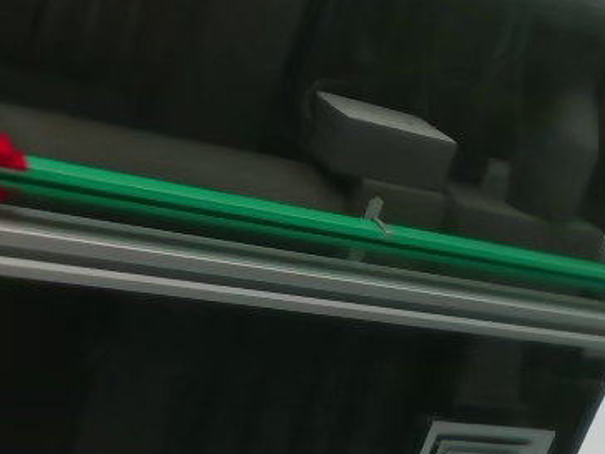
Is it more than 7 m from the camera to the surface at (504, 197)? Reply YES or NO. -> NO
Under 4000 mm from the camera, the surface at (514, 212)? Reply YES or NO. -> YES
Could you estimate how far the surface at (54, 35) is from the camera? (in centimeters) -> 276.1
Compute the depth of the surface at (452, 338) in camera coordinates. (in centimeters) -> 303.2
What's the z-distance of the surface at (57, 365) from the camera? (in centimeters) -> 272.7
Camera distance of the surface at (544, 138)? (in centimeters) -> 303.4
